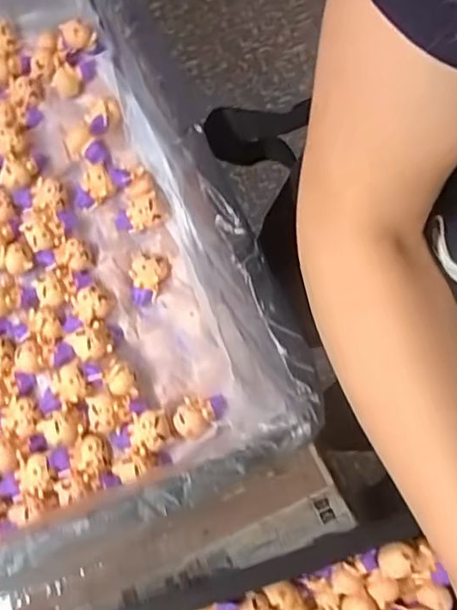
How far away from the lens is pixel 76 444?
1.386 ft

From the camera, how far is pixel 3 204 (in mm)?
480

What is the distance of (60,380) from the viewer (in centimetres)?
43.4

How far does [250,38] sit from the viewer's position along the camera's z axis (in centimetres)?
165.6

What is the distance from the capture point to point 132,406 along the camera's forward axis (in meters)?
0.439

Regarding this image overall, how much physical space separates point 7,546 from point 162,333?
0.688ft

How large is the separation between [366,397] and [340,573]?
25.1 centimetres

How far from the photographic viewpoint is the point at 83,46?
542 mm

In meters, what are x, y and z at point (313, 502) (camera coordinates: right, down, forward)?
(0.074, 0.181, 0.517)

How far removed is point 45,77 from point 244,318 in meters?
0.324

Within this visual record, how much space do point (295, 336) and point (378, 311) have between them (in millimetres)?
127

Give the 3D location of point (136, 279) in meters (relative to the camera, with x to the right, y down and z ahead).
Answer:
(-0.083, -0.021, 0.482)

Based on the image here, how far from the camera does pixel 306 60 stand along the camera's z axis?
5.258 feet

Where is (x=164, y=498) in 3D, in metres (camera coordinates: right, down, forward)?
(-0.043, 0.124, 0.350)

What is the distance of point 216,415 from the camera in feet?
1.462

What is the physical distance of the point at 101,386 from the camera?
439 millimetres
